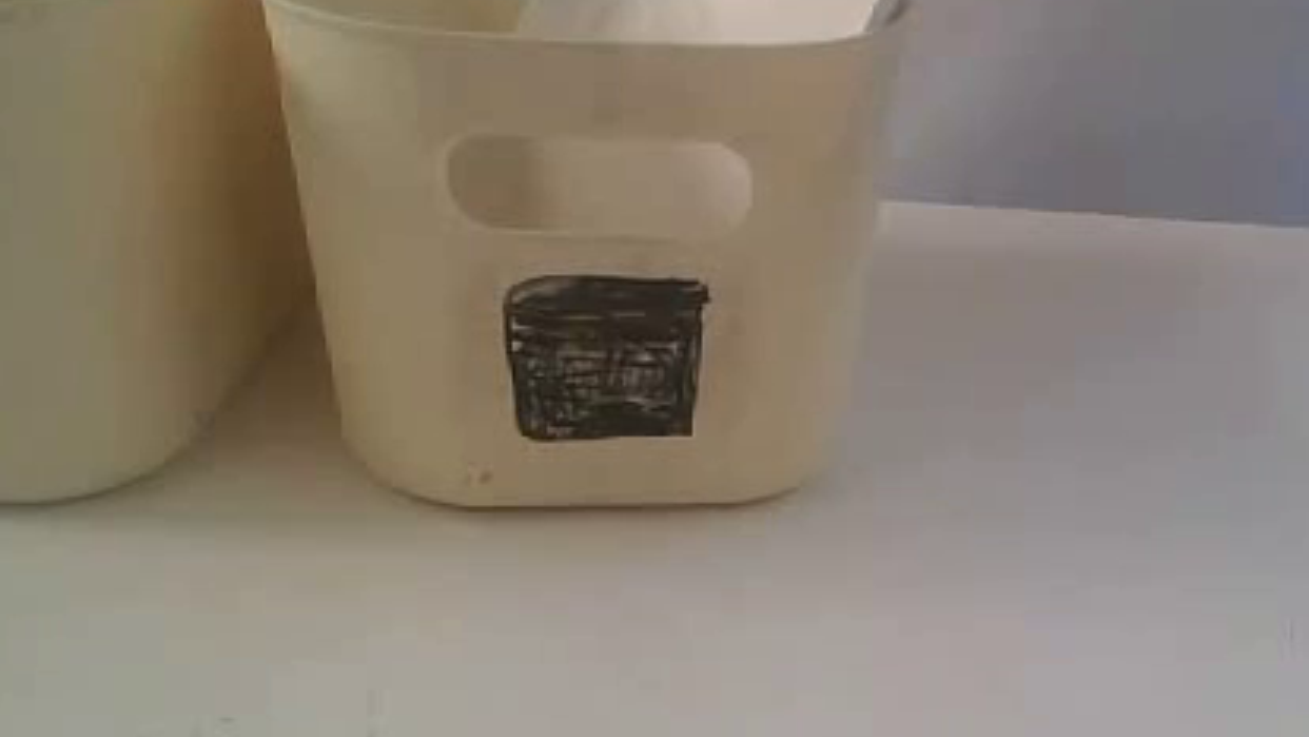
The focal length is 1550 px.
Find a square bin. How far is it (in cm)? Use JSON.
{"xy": [589, 251], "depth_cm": 43.2}
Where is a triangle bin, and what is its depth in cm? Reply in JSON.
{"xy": [1, 251], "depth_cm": 42.6}
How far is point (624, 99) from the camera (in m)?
0.397
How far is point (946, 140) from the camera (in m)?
0.742
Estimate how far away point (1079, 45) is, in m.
0.712
